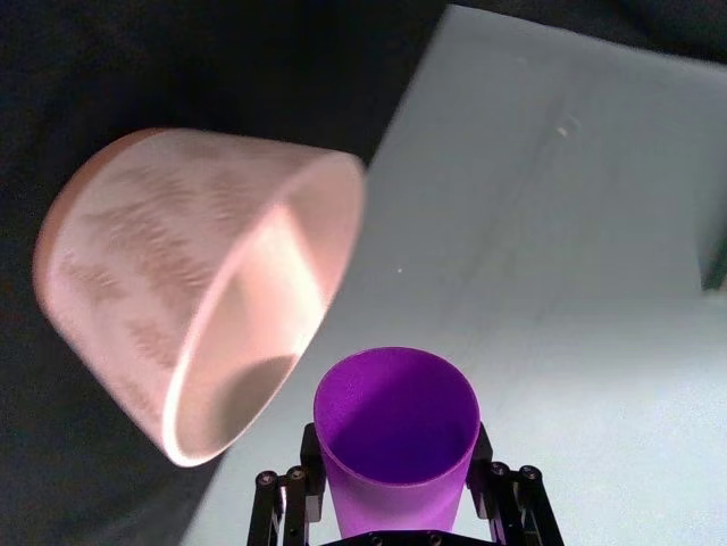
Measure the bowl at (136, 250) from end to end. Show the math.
Real size: about 10.2 cm
Edge pixels: (103, 385), (274, 141)
Size in the image = sqrt((274 - 103)^2 + (385 - 141)^2) = 298 px
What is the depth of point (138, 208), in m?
0.137
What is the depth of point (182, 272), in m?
0.124
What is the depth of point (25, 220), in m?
0.146
